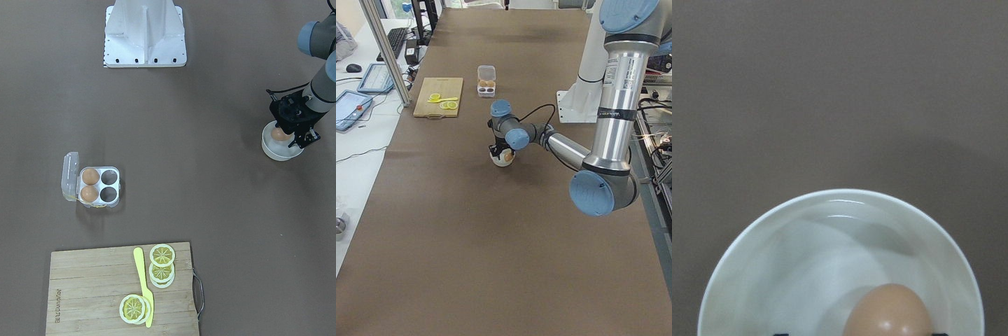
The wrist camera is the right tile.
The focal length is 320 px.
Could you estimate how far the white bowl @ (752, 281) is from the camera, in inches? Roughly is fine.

7 in

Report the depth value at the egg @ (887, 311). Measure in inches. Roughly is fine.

6 in

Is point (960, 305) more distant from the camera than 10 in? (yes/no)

no

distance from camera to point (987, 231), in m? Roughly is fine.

0.19 m

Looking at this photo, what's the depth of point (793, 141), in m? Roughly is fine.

0.18 m

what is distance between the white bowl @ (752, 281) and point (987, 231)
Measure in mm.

137 mm

